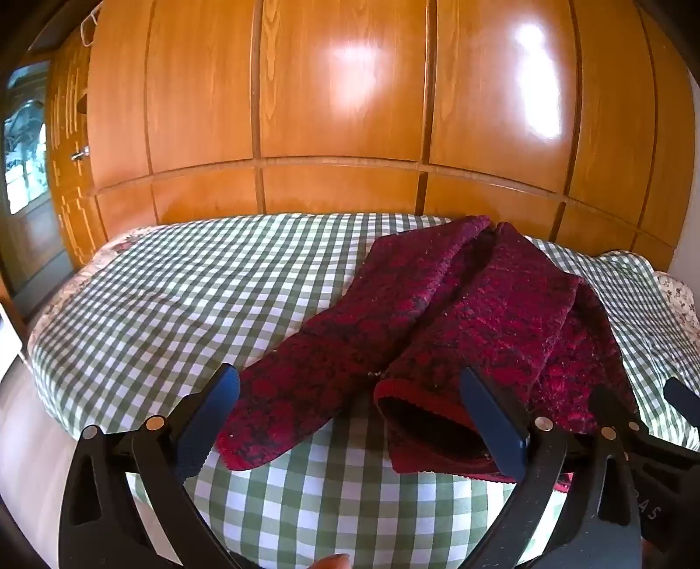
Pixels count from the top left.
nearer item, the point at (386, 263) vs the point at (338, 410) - The point at (338, 410)
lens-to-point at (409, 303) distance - 26.2 cm
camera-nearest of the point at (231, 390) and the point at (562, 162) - The point at (231, 390)
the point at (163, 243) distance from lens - 48.4 cm
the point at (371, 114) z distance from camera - 50.8 cm
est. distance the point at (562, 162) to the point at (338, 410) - 74.7 cm
